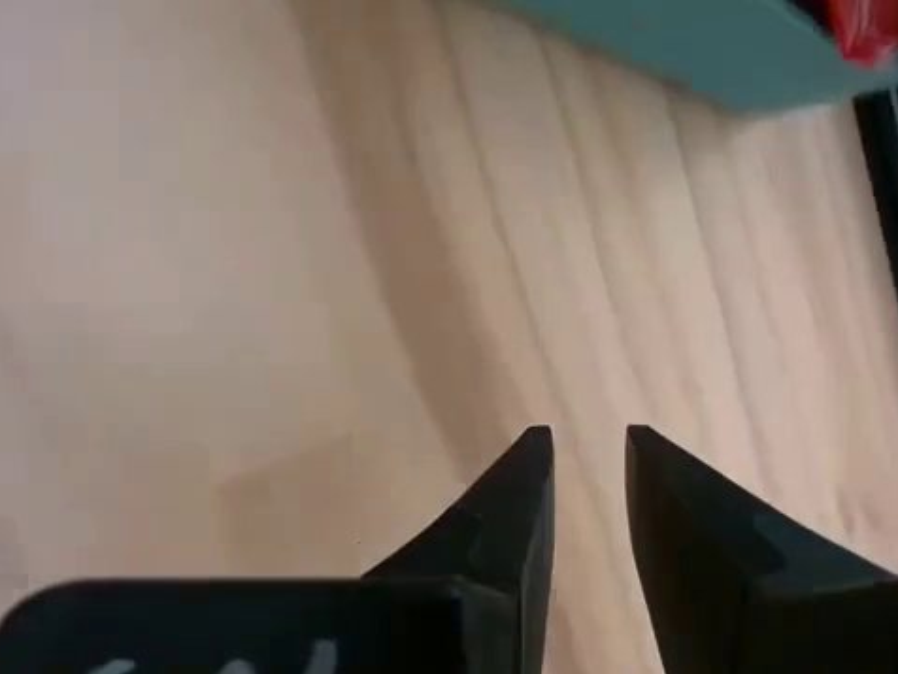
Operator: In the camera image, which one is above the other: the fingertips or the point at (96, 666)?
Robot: the fingertips
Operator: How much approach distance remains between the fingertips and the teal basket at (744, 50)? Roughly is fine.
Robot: 16 cm
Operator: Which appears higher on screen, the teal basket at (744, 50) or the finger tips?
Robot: the teal basket at (744, 50)
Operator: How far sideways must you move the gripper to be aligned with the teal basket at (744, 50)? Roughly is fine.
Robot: right 7 cm
